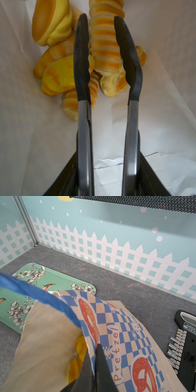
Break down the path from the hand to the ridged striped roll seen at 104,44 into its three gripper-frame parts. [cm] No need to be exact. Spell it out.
Left: zero centimetres, up: eight centimetres, forward: fifteen centimetres.
